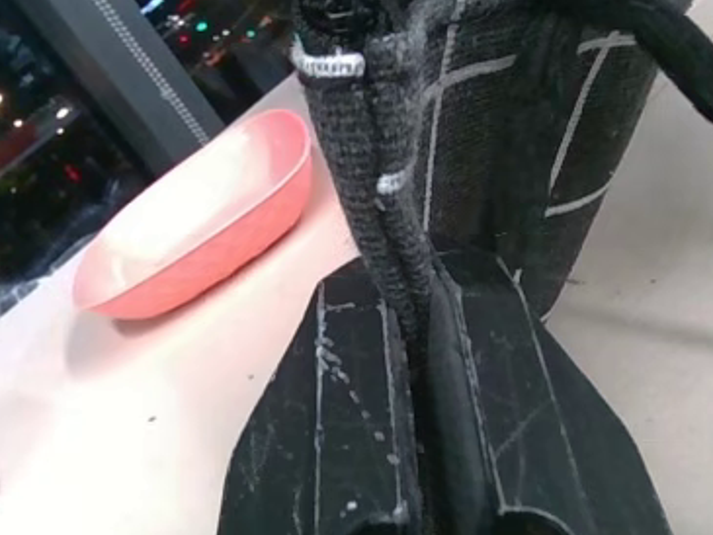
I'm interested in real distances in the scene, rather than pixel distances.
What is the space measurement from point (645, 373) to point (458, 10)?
4.98 inches

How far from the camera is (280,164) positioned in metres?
0.45

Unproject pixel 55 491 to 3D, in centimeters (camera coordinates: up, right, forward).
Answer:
(-9.1, -12.3, 31.5)

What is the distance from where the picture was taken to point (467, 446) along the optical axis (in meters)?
0.06

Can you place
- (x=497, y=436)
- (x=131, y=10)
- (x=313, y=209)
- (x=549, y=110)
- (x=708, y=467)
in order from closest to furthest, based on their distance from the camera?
(x=497, y=436) < (x=549, y=110) < (x=708, y=467) < (x=313, y=209) < (x=131, y=10)

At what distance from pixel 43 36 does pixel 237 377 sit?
57.0 cm

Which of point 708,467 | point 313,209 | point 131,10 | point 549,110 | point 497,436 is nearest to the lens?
point 497,436

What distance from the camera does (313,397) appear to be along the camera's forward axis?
66 mm

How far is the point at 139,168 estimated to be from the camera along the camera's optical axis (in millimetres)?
882

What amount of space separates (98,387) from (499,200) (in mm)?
308

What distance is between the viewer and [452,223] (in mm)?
113

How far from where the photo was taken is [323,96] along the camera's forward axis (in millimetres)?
67

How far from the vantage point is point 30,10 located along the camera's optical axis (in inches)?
27.68

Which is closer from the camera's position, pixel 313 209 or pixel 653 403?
pixel 653 403

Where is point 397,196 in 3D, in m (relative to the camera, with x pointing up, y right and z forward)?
(0.007, 0.004, 0.070)

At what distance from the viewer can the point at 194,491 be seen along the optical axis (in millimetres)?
257

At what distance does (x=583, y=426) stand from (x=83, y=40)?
748 millimetres

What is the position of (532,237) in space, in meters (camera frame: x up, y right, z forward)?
(0.005, 0.028, 0.122)

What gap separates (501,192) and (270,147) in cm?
36.2

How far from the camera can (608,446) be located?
0.06m

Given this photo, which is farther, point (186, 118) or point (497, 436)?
point (186, 118)

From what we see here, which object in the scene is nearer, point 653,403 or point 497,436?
point 497,436

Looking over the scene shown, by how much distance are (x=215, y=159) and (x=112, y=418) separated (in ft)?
0.62
